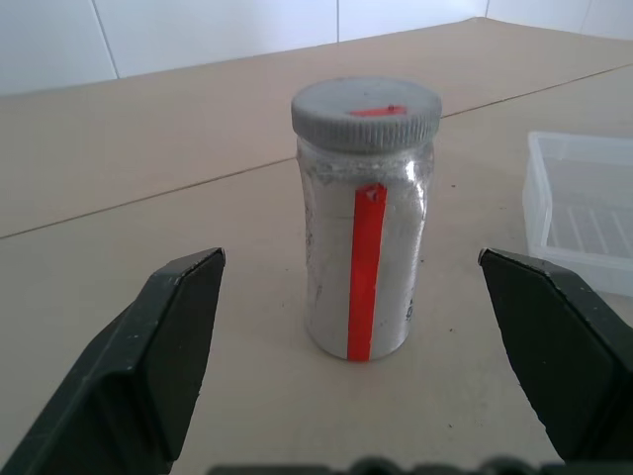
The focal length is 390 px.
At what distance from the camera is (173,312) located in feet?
0.23

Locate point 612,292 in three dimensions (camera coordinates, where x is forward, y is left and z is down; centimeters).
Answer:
(20.4, -15.6, 2.8)

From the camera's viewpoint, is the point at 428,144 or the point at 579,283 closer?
the point at 579,283

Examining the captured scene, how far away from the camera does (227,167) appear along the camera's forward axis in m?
0.34

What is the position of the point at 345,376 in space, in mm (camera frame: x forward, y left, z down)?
(168, -12, 59)

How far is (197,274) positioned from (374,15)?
2.666 ft

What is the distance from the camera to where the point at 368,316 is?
159mm

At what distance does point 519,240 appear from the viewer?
0.24m

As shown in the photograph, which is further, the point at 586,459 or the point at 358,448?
the point at 358,448

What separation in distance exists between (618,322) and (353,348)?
0.12m

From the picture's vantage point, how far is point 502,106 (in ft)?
1.43

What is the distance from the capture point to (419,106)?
12.1 centimetres

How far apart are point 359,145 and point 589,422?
0.284ft

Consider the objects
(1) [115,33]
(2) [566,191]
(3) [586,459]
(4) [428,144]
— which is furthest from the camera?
(1) [115,33]

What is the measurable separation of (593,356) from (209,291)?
0.07 meters

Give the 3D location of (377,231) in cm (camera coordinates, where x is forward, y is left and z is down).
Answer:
(13.6, -2.1, -0.3)

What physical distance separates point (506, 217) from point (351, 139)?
0.18 m

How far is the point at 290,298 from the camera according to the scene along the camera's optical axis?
207 millimetres

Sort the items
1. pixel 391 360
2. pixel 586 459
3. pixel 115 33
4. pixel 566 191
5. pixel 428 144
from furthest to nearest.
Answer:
pixel 115 33 > pixel 566 191 > pixel 391 360 > pixel 428 144 > pixel 586 459

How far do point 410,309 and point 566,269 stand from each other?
0.351ft

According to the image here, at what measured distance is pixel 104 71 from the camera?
583 mm

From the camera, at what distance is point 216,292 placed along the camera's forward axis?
96mm

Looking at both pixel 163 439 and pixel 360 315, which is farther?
pixel 360 315
